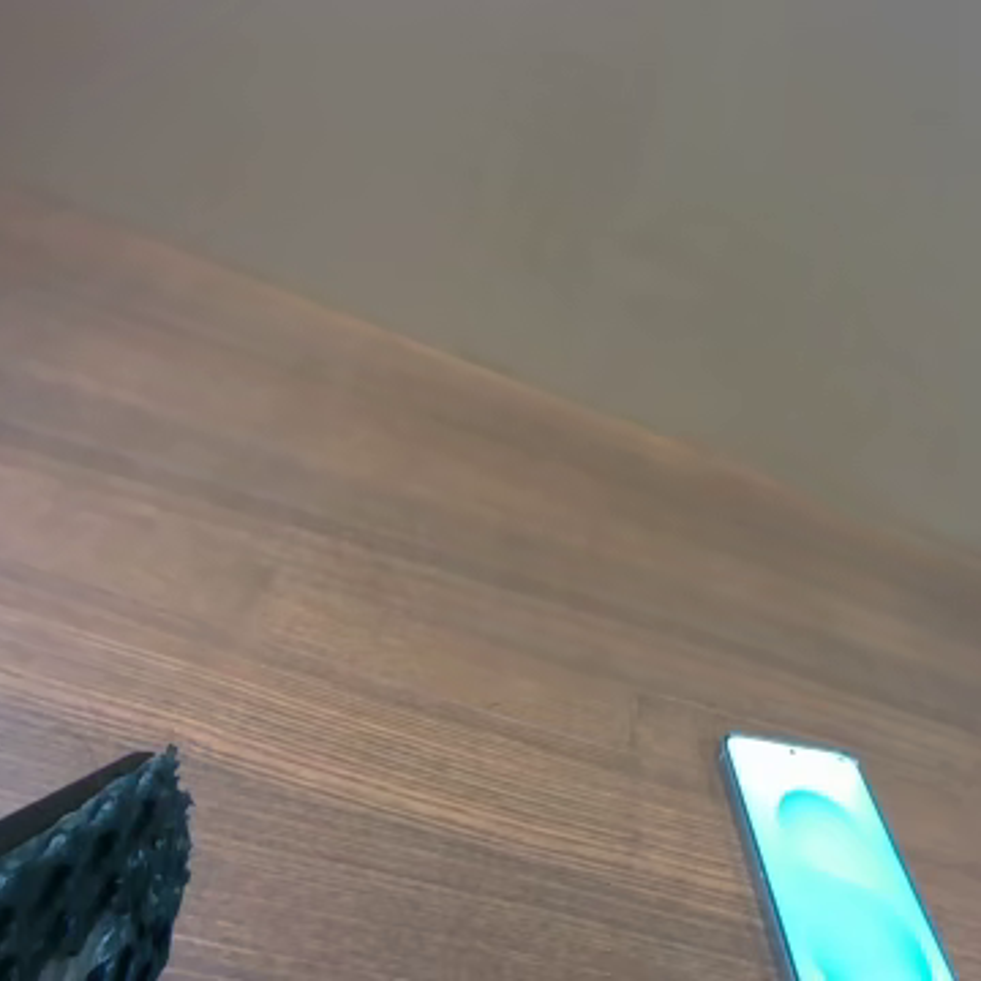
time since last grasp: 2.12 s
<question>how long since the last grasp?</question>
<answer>The last grasp was 2.12 s ago.</answer>
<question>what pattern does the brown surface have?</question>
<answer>streaky wood grain</answer>
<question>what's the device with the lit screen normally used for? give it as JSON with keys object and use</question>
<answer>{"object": "smartphone", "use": "calls, messaging and running apps"}</answer>
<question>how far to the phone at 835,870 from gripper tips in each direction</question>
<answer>8.7 cm right, 21.0 cm down, 17.2 cm forward</answer>
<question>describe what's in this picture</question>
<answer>A smartphone with a bright turquoise and white screen lies on a brown wood-grain surface at the lower right, with a dark, rough-textured gripper finger at the lower left and a plain grey-brown area behind.</answer>
